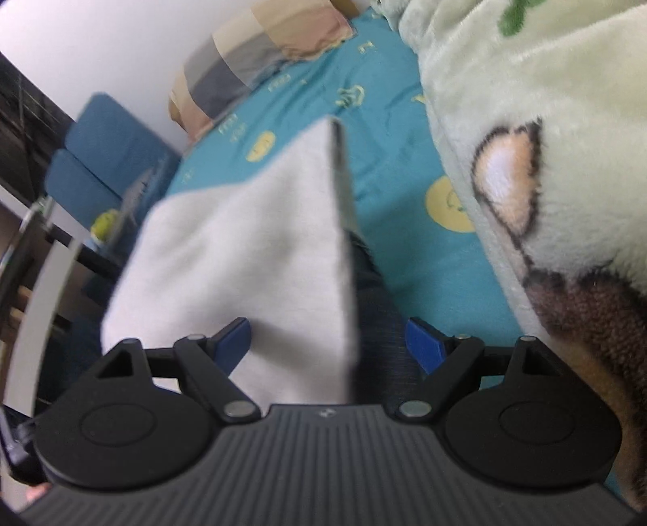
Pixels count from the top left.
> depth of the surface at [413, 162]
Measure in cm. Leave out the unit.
30.0
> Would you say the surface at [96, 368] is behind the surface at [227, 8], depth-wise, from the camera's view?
no
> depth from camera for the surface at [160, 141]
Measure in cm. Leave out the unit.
119.8
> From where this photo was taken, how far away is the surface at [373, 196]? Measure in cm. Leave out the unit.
30.3
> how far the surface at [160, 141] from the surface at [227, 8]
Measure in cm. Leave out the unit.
69.6
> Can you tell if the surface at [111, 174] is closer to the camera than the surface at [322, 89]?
no
